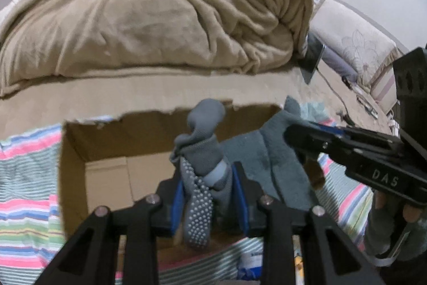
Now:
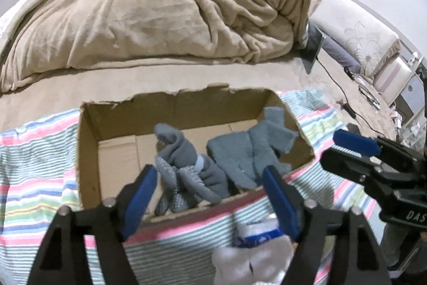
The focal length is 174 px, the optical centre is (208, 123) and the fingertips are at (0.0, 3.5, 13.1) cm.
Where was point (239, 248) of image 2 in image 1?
[243, 280]
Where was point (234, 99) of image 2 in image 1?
[238, 117]
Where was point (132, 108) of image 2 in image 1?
[121, 128]
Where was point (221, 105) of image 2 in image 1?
[224, 123]
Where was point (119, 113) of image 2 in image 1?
[107, 133]
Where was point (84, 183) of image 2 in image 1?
[68, 210]
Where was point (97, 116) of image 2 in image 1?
[82, 136]
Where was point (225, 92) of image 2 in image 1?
[229, 109]
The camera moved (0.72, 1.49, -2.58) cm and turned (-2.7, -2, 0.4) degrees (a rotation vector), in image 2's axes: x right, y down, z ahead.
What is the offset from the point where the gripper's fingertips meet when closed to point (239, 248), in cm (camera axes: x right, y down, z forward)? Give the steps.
In image 1: (243, 280)
Lens distortion: too large to triangulate
Depth by eye ≈ 13.8 cm
Right of the camera ≈ 3.1 cm
Down from the camera ≈ 12.4 cm
From the fingertips = (right, down, depth) - fingertips = (3.1, 12.4, 13.8) - (0.0, 3.5, 13.1) = (3.1, 8.9, 0.7) cm
Between the fingers? no
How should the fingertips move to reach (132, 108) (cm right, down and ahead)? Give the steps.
In image 1: (121, 128)
Lens distortion: too large to triangulate
Depth by eye ≈ 18.3 cm
Right of the camera ≈ -8.5 cm
Down from the camera ≈ -1.8 cm
From the fingertips = (right, down, depth) - fingertips = (-8.5, -1.8, 18.3) - (0.0, 3.5, 13.1) = (-8.5, -5.3, 5.2) cm
Between the fingers? no
